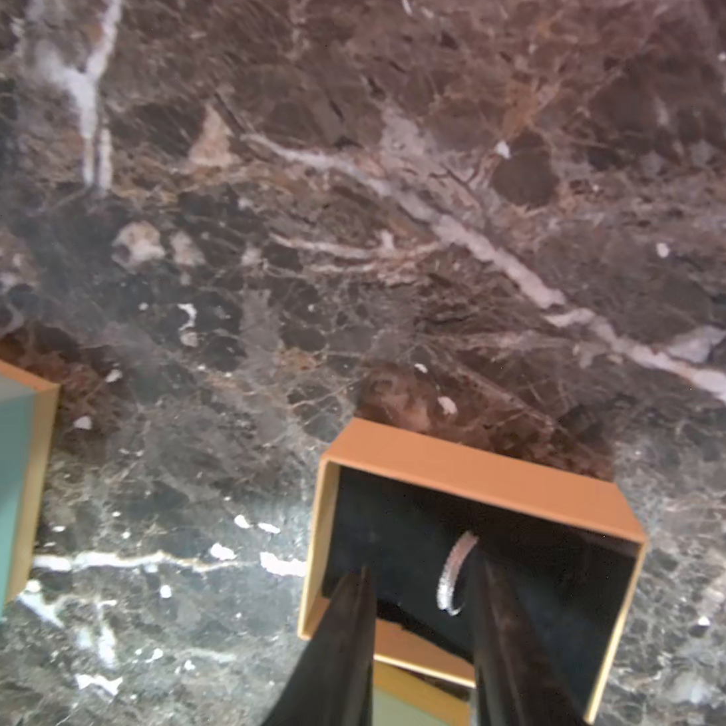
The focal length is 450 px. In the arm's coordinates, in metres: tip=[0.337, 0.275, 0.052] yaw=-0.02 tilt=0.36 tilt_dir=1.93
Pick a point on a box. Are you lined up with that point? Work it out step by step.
Box: pixel (408, 488)
Where the gripper would land: (431, 542)
Offset right in the image: about -0.006 m
Offset up in the image: about 0.012 m
Image right, in the arm's axes = (cos(yaw), sin(yaw)) = (cos(-0.02), sin(-0.02)) = (1.000, -0.020)
Image up, in the arm's axes = (-sin(yaw), cos(yaw)) = (0.020, 1.000)
Move = offset right * image right + offset up * image up = -0.006 * (1.000, -0.020) + 0.012 * (0.020, 1.000) = (-0.006, 0.012) m
Goal = tip + move = (0.337, 0.275) + (-0.006, 0.012) = (0.331, 0.287) m
Distance to move = sqrt((-0.006)^2 + 0.012^2) = 0.013 m
Lined up (within 0.02 m)? 0.013 < 0.02, so yes
